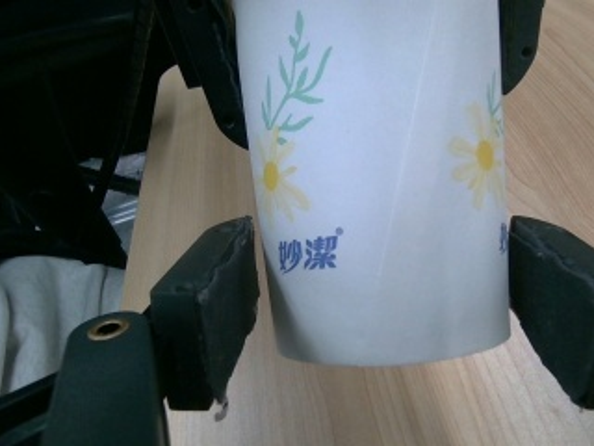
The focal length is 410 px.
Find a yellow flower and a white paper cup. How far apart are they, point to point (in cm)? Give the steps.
Yellow flower: pixel (477, 171), depth ≈ 6.9 cm
White paper cup: pixel (372, 88), depth ≈ 6.4 cm
Offset across the image ≈ 2.2 cm
Depth offset = 6.9 − 6.4 = 0.5 cm
Total distance = √(offset across the image² + depth offset²) = √(2.2² + 0.5²) = 2.3 cm
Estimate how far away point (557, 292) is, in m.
0.073
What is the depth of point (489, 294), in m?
0.072
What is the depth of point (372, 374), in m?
0.186
